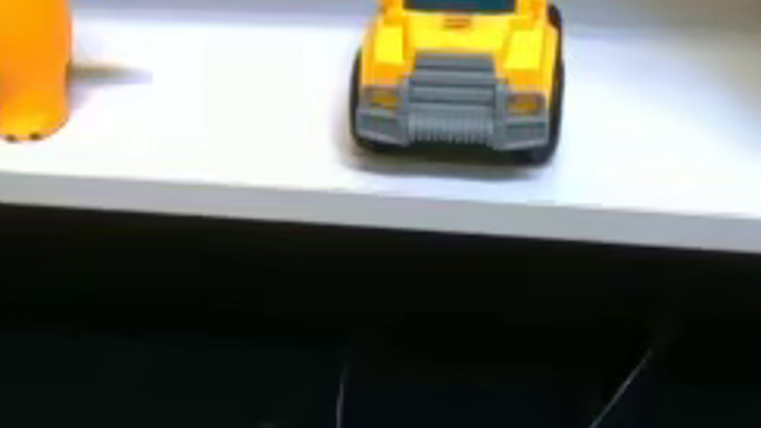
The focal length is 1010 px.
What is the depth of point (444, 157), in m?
0.311
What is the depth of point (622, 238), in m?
0.298
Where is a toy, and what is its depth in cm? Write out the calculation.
Position in the image: (453, 82)
Edges: (378, 9), (558, 23)
Span in pixels = sqrt((558 - 378)^2 + (23 - 9)^2) = 181 px
Physical span ≈ 5.3 cm
Distance = focal length * physical span / span in pixels = 1010 * 5.3 / 181 = 29.6 cm
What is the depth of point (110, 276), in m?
0.430
